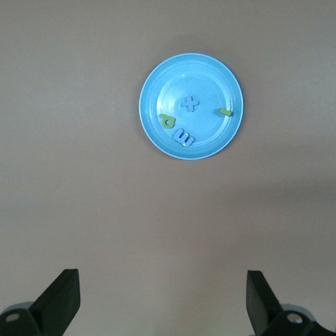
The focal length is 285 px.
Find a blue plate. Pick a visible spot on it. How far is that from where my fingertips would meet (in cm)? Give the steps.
Where the fingertips would meet: at (162, 286), depth ~ 16.4 cm
Blue plate: at (156, 81), depth ~ 55.1 cm
Ahead = object depth - fingertip depth = 55.1 - 16.4 = 38.7 cm
Right of the fingertips ~ -3.6 cm
Down from the fingertips ~ -25.3 cm
Distance = sqrt(ahead**2 + right**2 + down**2) = sqrt(38.7**2 + (-3.6)**2 + (-25.3)**2) = 46.4 cm
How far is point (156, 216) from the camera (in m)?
0.618
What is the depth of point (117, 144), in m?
0.591
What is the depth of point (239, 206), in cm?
60.4
